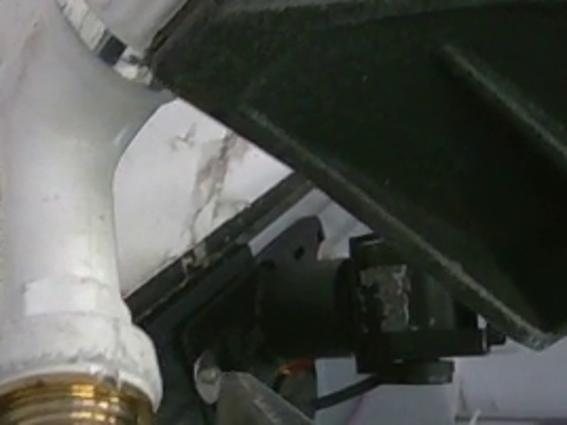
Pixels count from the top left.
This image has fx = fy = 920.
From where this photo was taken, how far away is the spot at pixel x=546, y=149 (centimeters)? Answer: 13.8 cm
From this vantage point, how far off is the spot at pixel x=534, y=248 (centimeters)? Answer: 15.3 cm
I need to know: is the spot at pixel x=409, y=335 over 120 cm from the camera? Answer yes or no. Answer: no
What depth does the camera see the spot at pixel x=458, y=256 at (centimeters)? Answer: 14.6 cm
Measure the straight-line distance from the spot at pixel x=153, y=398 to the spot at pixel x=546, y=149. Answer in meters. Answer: 0.064 m
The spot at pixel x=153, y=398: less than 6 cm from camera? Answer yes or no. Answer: no
